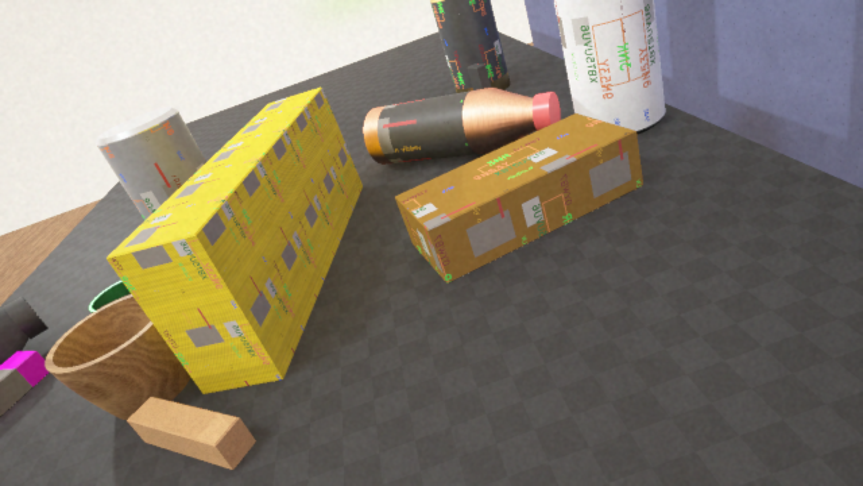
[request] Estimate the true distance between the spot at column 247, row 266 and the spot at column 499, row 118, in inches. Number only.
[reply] 9.4
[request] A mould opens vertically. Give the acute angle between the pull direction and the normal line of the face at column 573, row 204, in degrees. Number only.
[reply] 90
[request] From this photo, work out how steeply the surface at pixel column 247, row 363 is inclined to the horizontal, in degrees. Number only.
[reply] 90
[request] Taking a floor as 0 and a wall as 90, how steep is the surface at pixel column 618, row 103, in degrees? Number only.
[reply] 90
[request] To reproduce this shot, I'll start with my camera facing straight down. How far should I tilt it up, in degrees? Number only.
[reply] 61
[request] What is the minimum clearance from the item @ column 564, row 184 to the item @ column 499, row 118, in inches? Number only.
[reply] 1.5
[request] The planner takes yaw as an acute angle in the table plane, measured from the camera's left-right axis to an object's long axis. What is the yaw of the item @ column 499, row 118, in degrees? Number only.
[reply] 25
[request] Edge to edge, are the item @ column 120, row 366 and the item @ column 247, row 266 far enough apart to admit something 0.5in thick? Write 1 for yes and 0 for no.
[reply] 0
